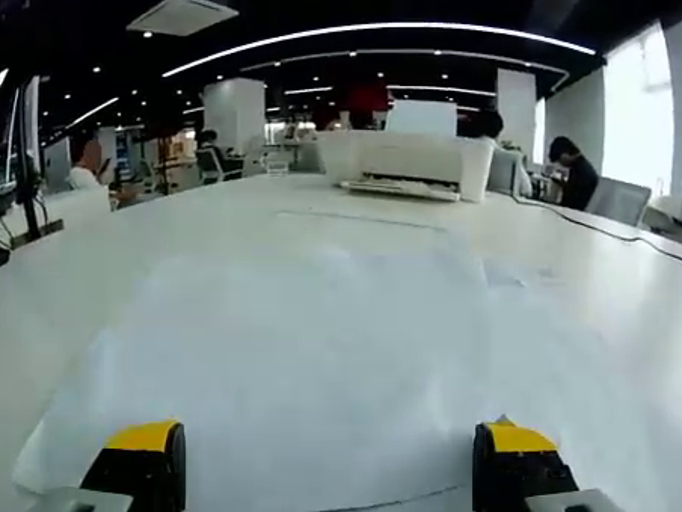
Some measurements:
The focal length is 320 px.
Q: How far does the spot at x=412, y=56 lie from the point of view of this shot (m)?
A: 4.670 metres
Q: Out of the spot at x=230, y=443 and the spot at x=482, y=55, which one is the farther away?
A: the spot at x=482, y=55
Q: What's the distance to the spot at x=264, y=369 from the camera position (m)?
A: 0.154 metres
